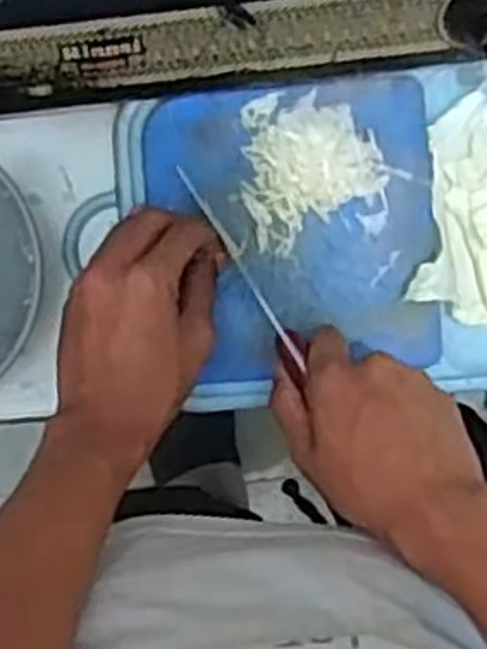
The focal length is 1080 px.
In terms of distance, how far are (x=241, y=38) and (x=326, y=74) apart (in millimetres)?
72

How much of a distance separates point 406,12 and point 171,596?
331 millimetres

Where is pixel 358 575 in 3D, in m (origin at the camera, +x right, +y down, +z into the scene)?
(0.052, 0.116, 0.506)

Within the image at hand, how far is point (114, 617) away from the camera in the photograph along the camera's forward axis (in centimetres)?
49.0

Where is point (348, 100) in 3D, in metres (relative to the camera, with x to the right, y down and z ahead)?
(0.060, -0.130, 0.643)

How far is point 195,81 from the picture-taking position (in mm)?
627

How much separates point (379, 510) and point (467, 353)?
15.5 cm

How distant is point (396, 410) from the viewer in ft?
1.834

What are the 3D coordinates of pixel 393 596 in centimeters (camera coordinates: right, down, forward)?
(6.7, 12.3, 49.8)

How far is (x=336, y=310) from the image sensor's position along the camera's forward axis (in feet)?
2.123

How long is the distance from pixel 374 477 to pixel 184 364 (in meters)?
0.114

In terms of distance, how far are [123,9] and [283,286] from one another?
18.6 centimetres

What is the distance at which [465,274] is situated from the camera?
663mm

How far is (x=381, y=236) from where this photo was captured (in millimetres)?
648

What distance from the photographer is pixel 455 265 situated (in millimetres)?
661

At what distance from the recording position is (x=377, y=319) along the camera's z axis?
64.8cm

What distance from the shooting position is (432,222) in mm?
647

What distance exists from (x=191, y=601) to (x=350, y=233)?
0.250m
